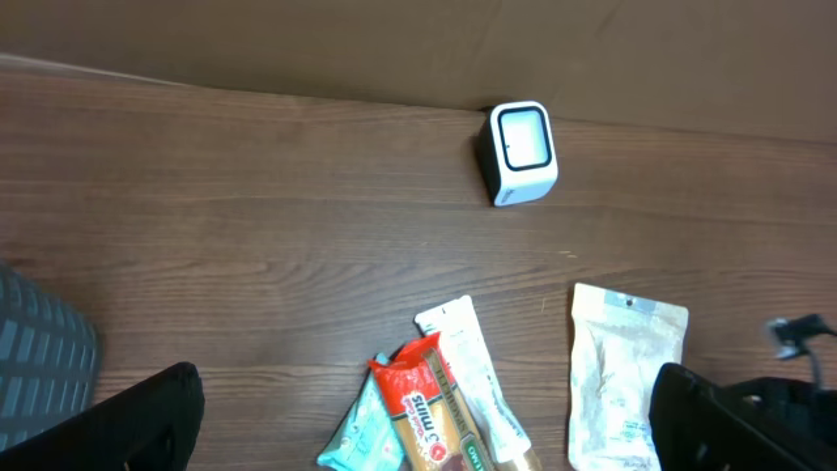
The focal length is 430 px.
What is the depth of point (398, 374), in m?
0.46
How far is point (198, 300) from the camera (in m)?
0.49
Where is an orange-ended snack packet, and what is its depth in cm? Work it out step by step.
Location: (416, 383)
Edges: (395, 428), (463, 400)
Apparent size = sqrt((463 - 395)^2 + (428 - 400)^2) = 74 px
Physical size ≈ 8.0 cm
Depth = focal length * physical size / apparent size = 430 * 8.0 / 74 = 46.5 cm
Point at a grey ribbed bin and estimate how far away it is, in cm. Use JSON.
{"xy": [47, 335], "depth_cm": 35.2}
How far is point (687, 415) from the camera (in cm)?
8.1
